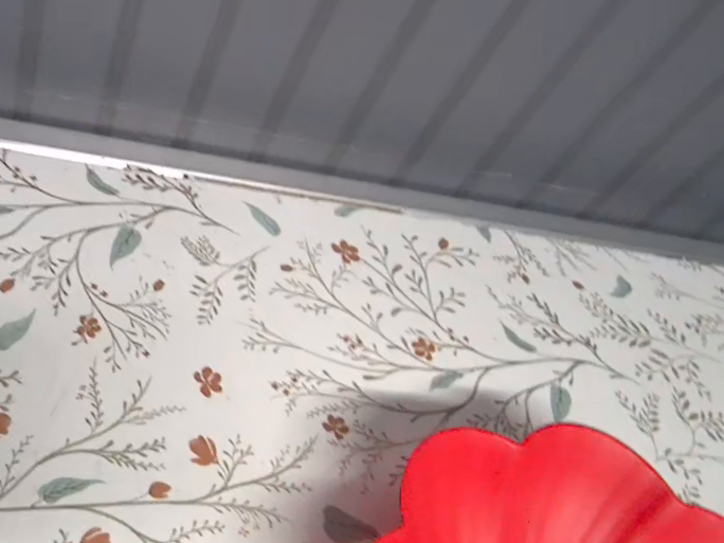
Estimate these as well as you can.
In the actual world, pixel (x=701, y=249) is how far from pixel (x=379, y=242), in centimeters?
30.7 centimeters
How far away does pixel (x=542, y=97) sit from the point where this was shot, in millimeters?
562 millimeters
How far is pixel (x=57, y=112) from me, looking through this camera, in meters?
0.456 meters
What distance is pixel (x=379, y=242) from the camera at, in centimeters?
50.5 centimeters
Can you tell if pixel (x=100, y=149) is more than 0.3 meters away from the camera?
Yes
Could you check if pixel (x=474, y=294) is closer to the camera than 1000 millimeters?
Yes
